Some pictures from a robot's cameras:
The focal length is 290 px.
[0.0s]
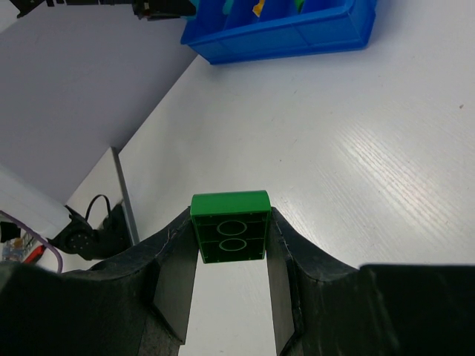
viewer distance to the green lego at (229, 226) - 5.0in
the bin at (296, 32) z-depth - 16.8in
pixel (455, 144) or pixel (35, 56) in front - pixel (455, 144)
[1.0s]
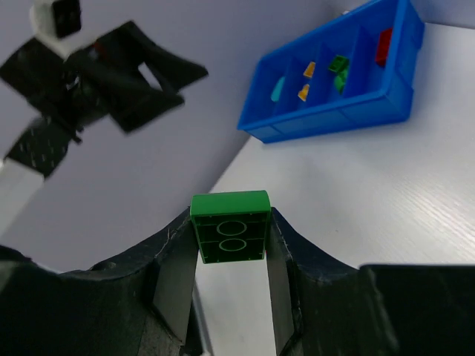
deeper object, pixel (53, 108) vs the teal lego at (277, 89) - the teal lego at (277, 89)
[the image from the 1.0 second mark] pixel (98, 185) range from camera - 29.3in
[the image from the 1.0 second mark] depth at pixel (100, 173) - 28.7in
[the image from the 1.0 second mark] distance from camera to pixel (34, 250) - 30.3in
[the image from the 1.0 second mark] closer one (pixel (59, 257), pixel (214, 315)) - pixel (214, 315)
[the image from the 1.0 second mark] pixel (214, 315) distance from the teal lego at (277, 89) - 20.3in
